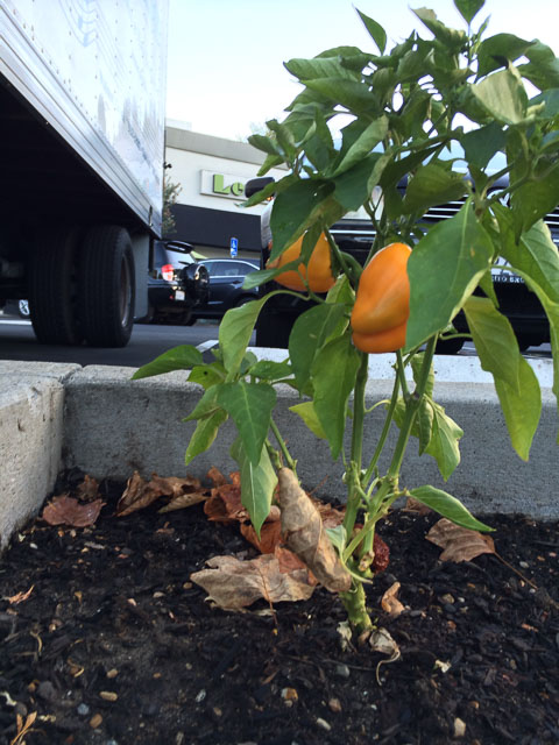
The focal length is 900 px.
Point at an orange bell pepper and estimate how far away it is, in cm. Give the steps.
Location: (382, 302)
Edges: (373, 353), (394, 243)
Size in pixels = √((394 − 373)² + (353 − 243)²) = 112 px
True size ≈ 9.3 cm
Depth = focal length × true size / size in pixels = 900 × 9.3 / 112 = 74.7 cm
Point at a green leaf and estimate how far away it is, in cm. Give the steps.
Location: (448, 274)
Edges: (410, 348), (469, 200)
Size in pixels = √((469 − 410)² + (348 − 200)²) = 159 px
True size ≈ 11.6 cm
Depth = focal length × true size / size in pixels = 900 × 11.6 / 159 = 65.7 cm
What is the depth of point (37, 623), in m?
0.93
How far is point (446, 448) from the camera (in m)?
0.94
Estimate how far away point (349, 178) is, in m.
0.70
